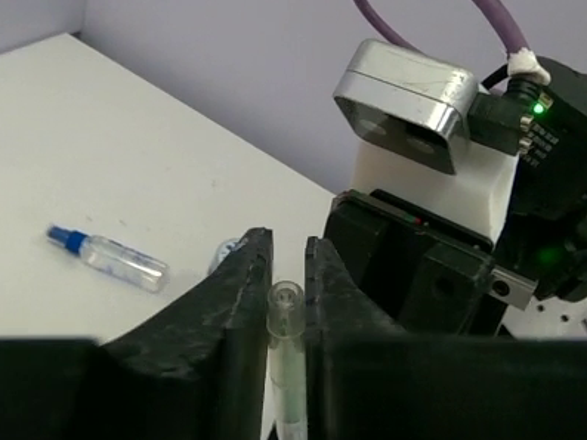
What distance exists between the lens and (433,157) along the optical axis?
0.630 feet

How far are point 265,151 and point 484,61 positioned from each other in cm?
36.6

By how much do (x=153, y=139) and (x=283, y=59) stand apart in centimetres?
21.9

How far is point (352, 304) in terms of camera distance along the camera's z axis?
0.10 meters

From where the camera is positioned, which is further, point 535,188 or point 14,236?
point 14,236

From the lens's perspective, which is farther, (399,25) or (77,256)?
(399,25)

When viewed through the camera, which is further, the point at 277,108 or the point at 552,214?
the point at 277,108

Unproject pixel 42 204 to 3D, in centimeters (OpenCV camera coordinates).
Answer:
(-28.2, -1.8, 66.0)

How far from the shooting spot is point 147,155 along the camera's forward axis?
78.0cm

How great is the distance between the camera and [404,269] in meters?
0.21

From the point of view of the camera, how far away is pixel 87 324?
575 millimetres

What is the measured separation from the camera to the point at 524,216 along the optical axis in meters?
0.29

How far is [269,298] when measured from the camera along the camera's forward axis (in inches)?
5.15

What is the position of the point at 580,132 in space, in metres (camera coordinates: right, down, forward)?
(0.120, -0.037, 0.236)

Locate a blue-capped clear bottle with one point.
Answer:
(108,256)

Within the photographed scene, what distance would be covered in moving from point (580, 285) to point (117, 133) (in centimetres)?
63.6

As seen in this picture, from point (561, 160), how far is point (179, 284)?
480 mm

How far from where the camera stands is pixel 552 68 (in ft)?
0.81
